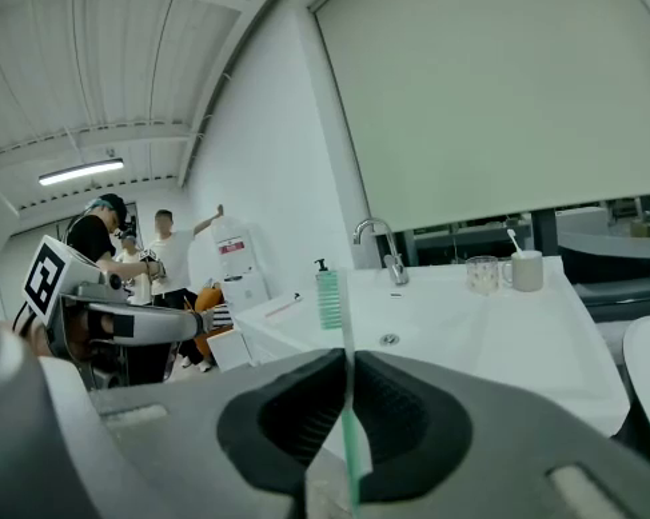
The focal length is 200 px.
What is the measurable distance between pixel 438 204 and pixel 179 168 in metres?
4.429

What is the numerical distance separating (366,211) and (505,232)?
90.2 cm

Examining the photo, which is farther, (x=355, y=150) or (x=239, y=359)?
(x=239, y=359)

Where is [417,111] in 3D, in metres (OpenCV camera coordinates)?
(0.383, -0.637, 0.685)

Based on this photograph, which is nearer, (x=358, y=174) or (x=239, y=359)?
(x=358, y=174)

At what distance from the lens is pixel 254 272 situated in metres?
1.648

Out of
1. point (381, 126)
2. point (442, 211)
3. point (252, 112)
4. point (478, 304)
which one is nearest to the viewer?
point (478, 304)

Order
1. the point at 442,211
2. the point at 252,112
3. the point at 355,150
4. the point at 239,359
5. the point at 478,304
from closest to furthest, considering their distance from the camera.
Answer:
1. the point at 478,304
2. the point at 442,211
3. the point at 355,150
4. the point at 252,112
5. the point at 239,359

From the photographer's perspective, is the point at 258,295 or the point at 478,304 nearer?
the point at 478,304

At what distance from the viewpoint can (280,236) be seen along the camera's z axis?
1345 mm

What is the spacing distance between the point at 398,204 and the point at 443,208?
0.703 ft

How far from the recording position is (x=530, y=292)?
0.363 metres

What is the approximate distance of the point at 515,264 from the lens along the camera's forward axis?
39.4 centimetres

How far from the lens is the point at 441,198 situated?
0.733m

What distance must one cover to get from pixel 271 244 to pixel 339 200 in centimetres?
75.2

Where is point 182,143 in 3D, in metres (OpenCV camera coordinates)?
(-2.226, -1.739, 2.509)

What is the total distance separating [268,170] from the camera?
1.262m

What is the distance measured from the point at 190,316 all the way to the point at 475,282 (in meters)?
0.625

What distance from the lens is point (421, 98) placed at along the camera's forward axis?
2.138 ft

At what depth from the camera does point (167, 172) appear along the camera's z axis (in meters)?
3.361

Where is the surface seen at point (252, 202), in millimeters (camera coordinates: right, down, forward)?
(-578, -451, 1536)

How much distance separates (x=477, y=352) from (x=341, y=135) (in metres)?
1.063

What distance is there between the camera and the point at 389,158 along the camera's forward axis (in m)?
0.846
